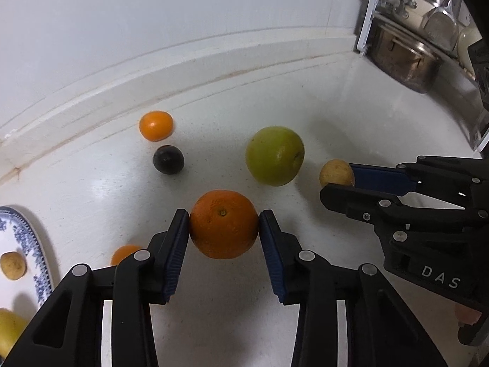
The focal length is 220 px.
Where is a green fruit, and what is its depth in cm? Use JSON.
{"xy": [276, 149], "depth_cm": 15.4}
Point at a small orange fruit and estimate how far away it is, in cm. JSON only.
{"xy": [223, 219], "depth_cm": 10.5}
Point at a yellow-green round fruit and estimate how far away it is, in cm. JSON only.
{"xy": [336, 171], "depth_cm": 13.1}
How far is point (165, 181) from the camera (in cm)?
18.6
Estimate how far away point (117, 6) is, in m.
0.164
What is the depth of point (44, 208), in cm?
16.1
